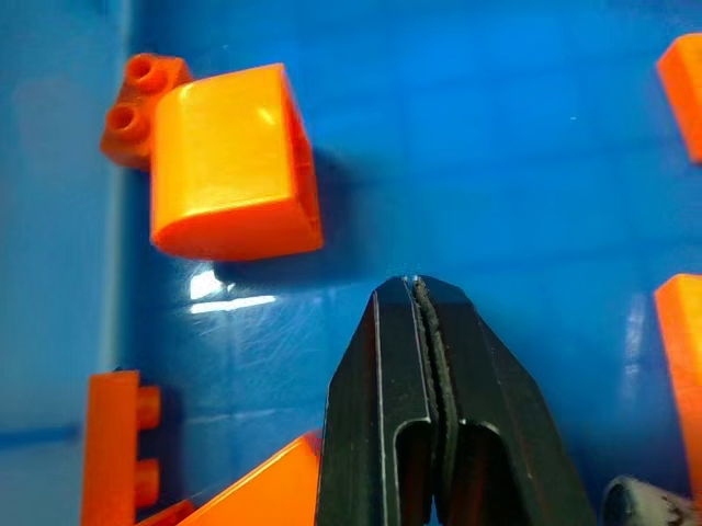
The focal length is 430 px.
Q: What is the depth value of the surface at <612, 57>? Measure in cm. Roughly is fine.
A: 12 cm.
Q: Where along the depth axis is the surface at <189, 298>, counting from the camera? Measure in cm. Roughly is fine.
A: 11 cm.
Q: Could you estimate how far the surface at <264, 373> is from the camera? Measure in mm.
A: 105 mm.
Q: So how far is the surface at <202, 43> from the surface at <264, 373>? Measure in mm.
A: 107 mm.
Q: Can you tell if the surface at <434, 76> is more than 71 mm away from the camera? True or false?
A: True.
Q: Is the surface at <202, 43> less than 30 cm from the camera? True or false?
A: True.
